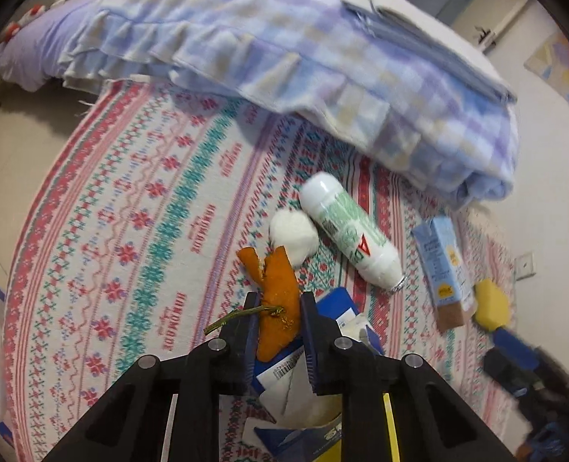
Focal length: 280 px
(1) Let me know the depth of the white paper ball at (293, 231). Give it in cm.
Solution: 18.3 centimetres
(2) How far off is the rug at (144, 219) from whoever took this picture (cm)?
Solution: 15.1 centimetres
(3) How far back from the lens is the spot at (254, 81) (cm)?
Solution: 18.6 centimetres
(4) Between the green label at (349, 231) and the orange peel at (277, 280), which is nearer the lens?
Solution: The orange peel
